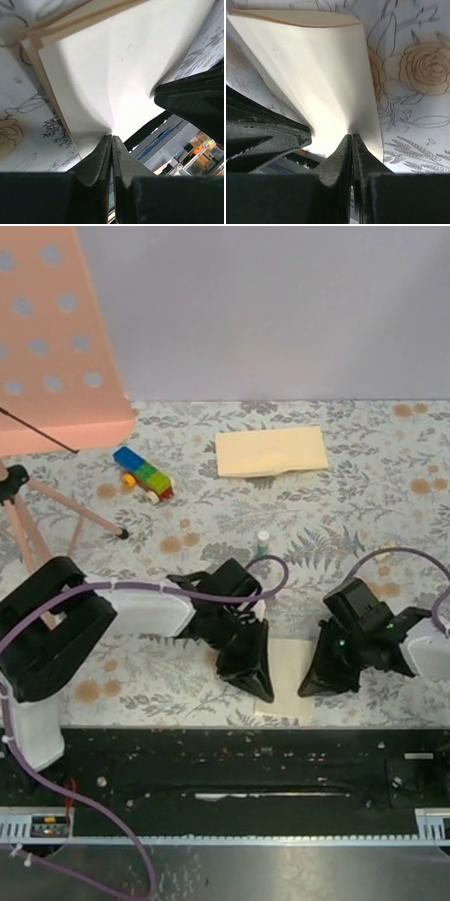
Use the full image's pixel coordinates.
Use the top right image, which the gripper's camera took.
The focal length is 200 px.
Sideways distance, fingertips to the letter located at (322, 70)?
Around 1.7 cm to the left.
